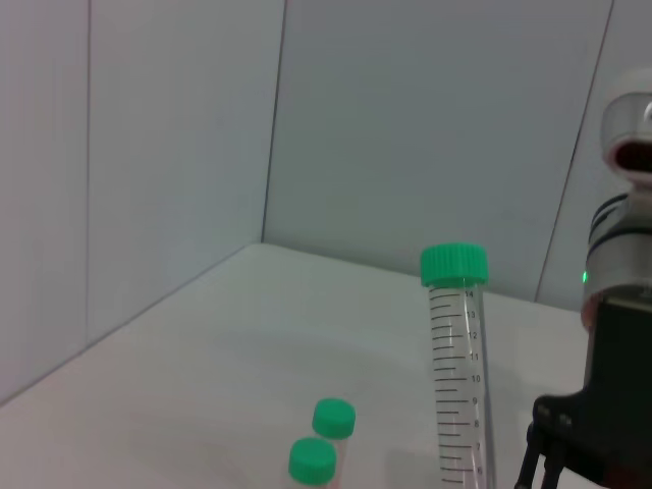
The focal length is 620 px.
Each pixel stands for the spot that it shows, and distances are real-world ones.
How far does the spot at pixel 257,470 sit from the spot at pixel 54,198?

9.6 in or so.

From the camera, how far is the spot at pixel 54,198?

Depth: 17.9 in.

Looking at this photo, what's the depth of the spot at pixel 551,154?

It's roughly 29.4 in from the lens.

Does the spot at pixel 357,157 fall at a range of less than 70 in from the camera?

yes

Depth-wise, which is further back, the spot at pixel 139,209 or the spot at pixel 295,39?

the spot at pixel 295,39

